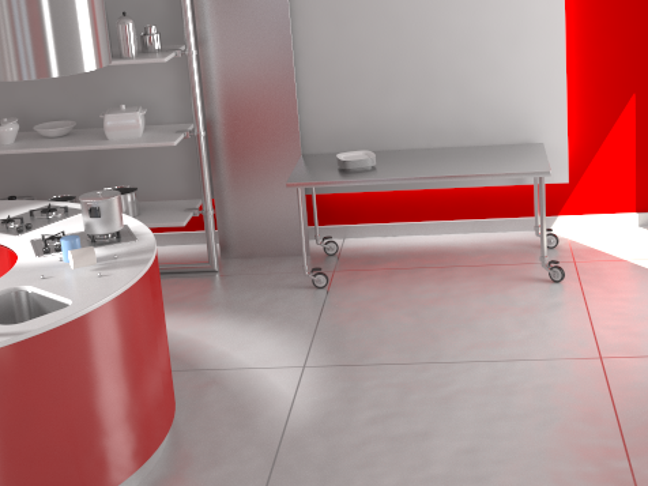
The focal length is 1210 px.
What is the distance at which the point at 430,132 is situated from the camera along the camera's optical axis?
770cm

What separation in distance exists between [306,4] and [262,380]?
2631 mm

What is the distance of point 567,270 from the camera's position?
731 cm

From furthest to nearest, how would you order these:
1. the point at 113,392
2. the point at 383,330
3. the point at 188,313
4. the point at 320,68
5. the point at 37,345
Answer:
the point at 320,68 → the point at 188,313 → the point at 383,330 → the point at 113,392 → the point at 37,345

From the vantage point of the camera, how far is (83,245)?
549 centimetres

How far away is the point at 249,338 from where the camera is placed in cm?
665

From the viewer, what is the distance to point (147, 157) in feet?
26.1

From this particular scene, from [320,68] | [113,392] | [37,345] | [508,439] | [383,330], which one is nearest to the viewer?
[37,345]

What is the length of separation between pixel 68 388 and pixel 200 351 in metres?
1.88

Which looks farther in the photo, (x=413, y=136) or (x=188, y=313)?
(x=413, y=136)

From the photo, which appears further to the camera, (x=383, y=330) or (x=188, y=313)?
(x=188, y=313)

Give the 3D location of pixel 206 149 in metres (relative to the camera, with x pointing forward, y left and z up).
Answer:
(7.58, 0.74, 0.59)

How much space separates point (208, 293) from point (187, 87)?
1.37 m

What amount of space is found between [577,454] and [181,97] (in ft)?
12.6

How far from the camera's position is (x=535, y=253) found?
7.65 m

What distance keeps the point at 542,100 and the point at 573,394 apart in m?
2.51

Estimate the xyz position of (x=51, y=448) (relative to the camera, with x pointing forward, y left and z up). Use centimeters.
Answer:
(464, 104, -78)

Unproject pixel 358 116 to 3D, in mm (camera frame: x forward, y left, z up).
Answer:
(7724, -223, 813)

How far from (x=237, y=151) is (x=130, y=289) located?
2966mm

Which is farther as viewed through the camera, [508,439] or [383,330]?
[383,330]

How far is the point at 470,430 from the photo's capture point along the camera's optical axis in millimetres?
5377

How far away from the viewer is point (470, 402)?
18.6 feet

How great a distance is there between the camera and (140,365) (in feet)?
16.6
